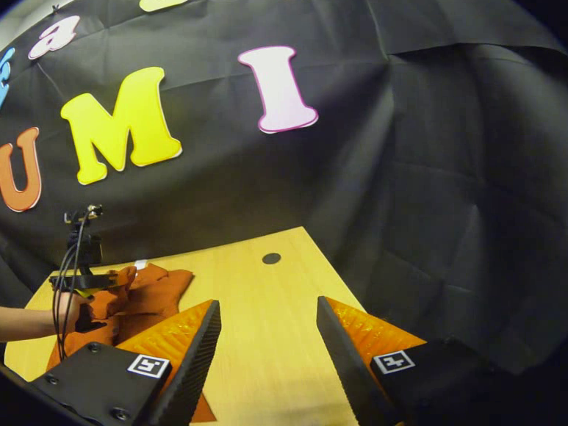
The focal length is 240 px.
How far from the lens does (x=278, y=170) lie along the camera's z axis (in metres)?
0.673

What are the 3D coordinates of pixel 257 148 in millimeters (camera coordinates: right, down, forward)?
(-72, -201, 624)

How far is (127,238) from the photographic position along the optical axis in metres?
0.648

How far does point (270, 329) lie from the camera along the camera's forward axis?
1.394ft

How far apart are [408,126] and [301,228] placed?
52.8 centimetres

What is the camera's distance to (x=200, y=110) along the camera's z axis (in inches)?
21.42

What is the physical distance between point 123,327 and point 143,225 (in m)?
0.363

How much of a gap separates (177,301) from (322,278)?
372mm

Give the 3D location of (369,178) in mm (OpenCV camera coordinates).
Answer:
(288, -129, 746)

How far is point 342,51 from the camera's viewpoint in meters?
0.557

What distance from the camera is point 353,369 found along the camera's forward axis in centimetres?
7.6

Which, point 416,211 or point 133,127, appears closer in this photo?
point 133,127

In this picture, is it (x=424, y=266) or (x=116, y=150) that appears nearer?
(x=116, y=150)

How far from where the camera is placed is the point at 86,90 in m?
0.416

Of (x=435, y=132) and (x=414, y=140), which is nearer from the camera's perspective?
(x=435, y=132)

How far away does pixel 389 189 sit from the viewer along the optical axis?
2.493 ft

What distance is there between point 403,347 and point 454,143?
654mm

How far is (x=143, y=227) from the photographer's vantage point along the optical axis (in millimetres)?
643

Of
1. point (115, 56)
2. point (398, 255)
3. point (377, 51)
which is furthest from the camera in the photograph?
point (398, 255)

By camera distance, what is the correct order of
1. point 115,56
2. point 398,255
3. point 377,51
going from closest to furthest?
1. point 115,56
2. point 377,51
3. point 398,255

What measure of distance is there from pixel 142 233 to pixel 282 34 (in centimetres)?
83.7

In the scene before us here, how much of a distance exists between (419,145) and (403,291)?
1.922 ft

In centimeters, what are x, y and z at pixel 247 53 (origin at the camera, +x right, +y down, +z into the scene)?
(-9.3, -51.2, 51.7)
